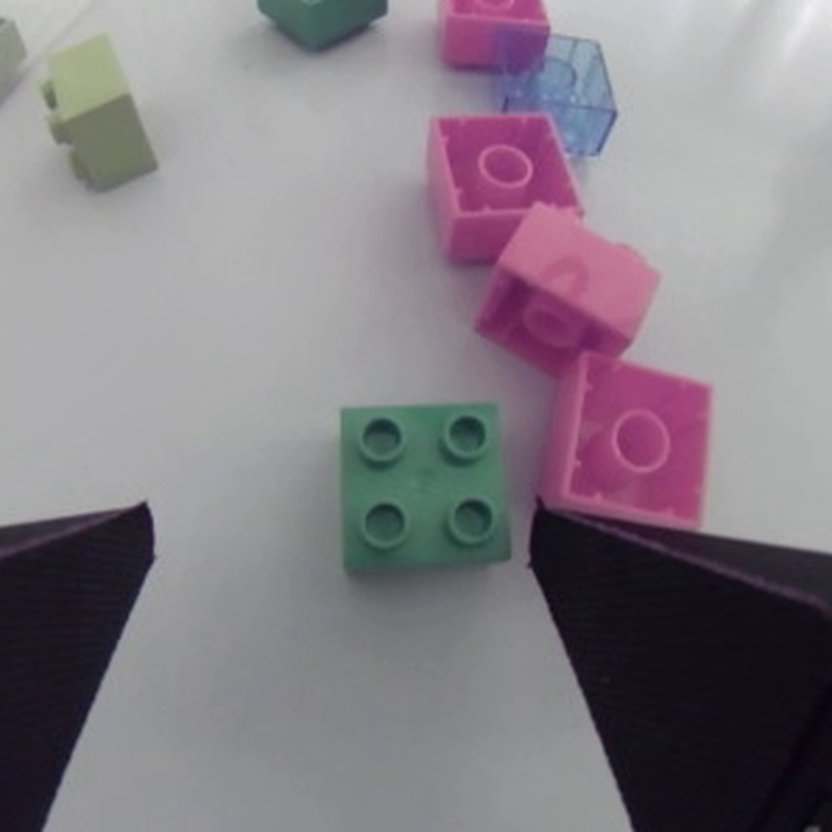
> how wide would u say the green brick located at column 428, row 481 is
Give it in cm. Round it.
3 centimetres
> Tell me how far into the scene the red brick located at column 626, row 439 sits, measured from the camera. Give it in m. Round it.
It's 0.12 metres away.
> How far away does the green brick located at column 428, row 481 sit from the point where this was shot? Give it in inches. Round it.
It's 5 inches away.
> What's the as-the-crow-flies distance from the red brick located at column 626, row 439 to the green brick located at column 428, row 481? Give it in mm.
Looks like 44 millimetres.
